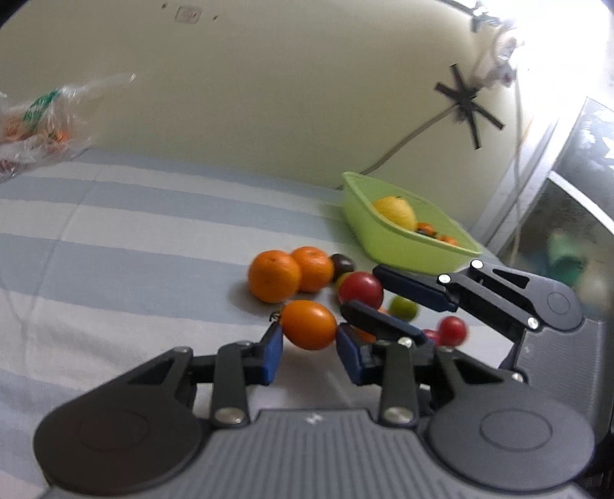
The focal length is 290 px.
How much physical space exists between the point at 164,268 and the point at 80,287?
68 mm

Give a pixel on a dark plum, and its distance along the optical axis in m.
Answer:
(342, 263), 0.251 m

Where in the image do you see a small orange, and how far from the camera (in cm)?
[308,324], 14.6 cm

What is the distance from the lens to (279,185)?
0.409 m

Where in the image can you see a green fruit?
(403, 306)

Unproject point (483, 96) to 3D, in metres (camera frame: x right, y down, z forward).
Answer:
(0.346, -0.341, 0.432)

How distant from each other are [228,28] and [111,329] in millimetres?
378

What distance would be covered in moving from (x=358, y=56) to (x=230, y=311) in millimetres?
401

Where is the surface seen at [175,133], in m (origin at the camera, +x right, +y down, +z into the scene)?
(-0.199, -0.189, 0.349)

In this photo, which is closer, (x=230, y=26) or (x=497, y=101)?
(x=230, y=26)

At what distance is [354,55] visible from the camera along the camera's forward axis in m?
0.343

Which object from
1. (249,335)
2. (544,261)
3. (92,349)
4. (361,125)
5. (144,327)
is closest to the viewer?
(92,349)

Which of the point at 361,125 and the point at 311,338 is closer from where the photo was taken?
the point at 311,338

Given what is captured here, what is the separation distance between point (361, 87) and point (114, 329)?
1.461 ft

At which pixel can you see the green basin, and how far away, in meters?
(384,238), 0.291 meters

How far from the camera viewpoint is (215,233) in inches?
9.98

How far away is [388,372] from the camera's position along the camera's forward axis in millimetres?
81

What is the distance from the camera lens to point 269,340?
0.119 meters

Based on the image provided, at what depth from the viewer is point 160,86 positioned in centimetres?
29.5

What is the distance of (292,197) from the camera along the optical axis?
1.261 feet

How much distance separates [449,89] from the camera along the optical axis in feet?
1.342

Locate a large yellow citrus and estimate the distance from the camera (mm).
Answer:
(395, 206), 319 mm
